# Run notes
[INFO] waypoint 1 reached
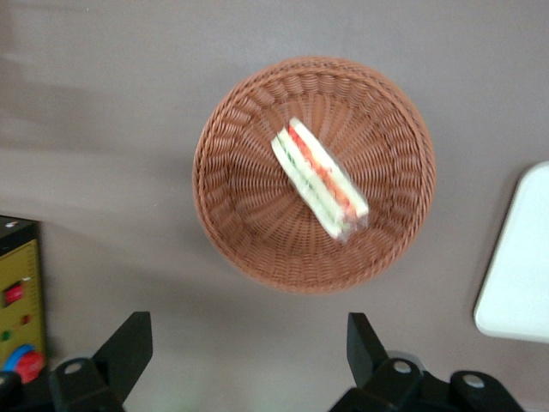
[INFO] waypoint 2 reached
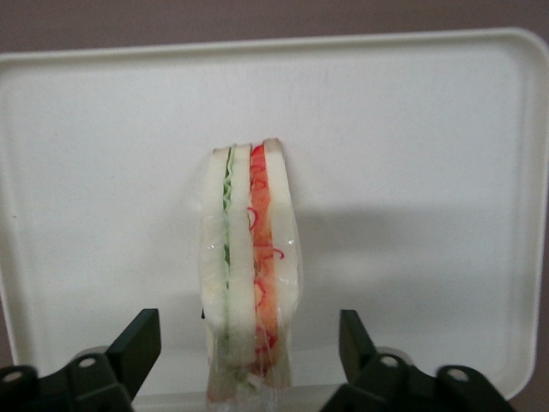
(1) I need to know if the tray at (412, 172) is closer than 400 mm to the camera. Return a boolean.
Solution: true
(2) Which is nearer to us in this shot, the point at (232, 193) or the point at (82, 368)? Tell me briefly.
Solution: The point at (82, 368) is closest.
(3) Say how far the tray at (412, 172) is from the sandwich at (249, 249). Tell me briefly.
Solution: My estimate is 134 mm.
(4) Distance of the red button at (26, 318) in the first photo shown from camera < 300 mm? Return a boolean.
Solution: false
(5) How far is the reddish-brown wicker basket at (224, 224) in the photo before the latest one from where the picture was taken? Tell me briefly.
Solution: 443 mm from the camera.
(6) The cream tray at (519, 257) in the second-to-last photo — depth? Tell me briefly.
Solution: Approximately 480 mm.
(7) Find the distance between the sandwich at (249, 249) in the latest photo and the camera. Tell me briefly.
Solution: Around 165 mm.
